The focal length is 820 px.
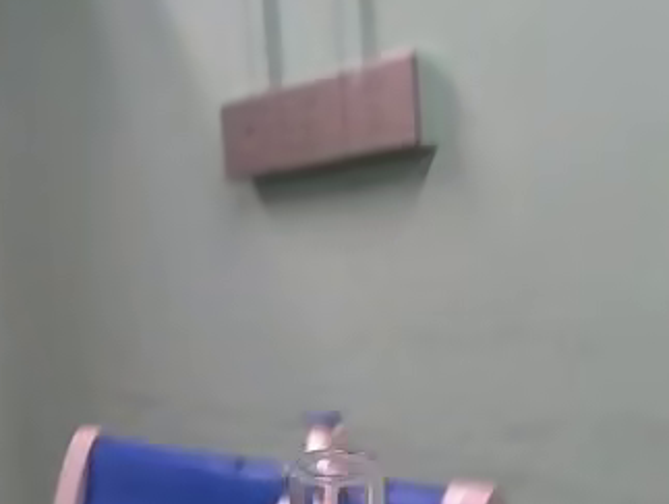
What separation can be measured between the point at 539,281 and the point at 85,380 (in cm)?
75.1

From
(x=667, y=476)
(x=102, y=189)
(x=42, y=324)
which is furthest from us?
(x=42, y=324)

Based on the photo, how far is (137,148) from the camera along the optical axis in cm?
112.4

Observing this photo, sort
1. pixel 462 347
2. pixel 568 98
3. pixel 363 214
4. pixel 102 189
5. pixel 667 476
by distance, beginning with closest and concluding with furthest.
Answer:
pixel 667 476 < pixel 568 98 < pixel 462 347 < pixel 363 214 < pixel 102 189

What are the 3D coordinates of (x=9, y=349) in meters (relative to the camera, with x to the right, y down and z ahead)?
(-0.559, 0.167, 1.364)

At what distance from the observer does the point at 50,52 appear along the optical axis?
4.112 ft

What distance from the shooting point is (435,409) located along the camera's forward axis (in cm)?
82.8

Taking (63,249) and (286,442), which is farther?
(63,249)

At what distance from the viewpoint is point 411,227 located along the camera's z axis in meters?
0.847

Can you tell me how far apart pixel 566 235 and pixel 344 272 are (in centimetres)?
25.3

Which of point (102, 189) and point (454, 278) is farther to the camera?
point (102, 189)

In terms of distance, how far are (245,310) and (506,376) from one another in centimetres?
35.4

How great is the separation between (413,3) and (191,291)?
450mm

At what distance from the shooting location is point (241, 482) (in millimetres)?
429

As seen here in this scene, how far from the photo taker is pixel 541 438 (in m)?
0.756

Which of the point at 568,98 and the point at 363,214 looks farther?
the point at 363,214

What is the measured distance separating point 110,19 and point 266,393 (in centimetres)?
56.8

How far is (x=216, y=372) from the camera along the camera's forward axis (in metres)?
1.035

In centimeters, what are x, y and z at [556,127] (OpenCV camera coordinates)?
(19.5, -10.8, 75.3)

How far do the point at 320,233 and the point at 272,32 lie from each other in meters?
0.239

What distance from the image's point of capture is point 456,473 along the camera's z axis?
0.812 meters

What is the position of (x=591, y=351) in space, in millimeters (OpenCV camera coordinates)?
(227, 89, 729)

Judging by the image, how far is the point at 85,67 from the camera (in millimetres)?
1196
